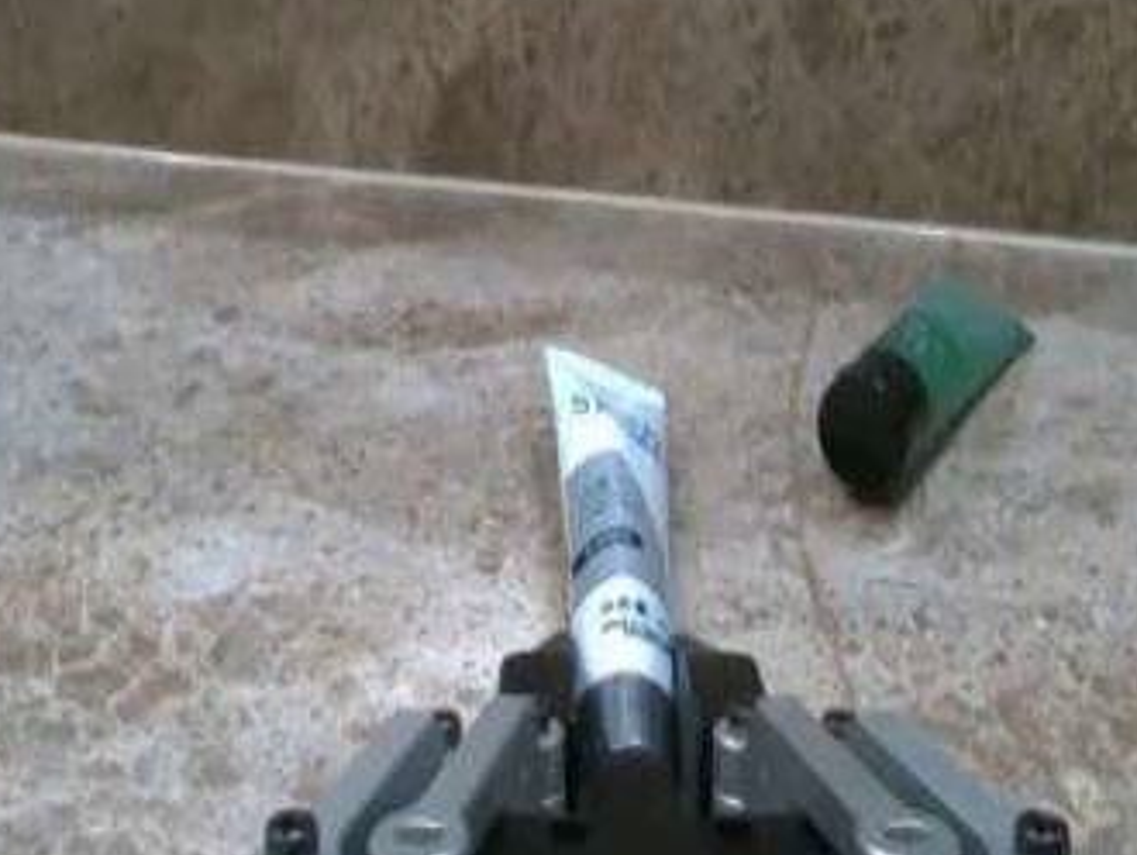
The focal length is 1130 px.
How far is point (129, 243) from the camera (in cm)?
39.2
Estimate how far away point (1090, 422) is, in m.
0.309
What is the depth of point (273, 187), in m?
0.422
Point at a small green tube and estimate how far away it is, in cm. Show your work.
Pixel: (890, 408)
Edge pixels: (868, 349), (955, 422)
Size in pixels = sqrt((955 - 868)^2 + (422 - 349)^2) = 114 px
Real size ≈ 2.9 cm
Distance = focal length * real size / size in pixels = 1130 * 2.9 / 114 = 28.7 cm
